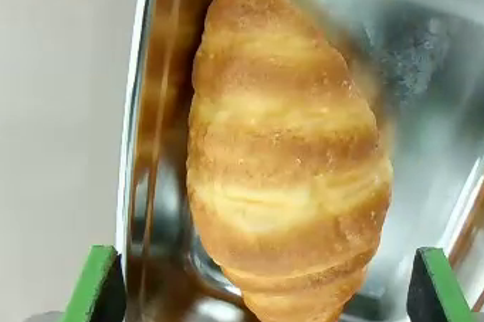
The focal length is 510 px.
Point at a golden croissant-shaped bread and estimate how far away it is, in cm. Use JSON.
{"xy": [290, 170], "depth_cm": 14.7}
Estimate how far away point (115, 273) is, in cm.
12.0
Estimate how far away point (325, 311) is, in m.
0.18
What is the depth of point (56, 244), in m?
0.25
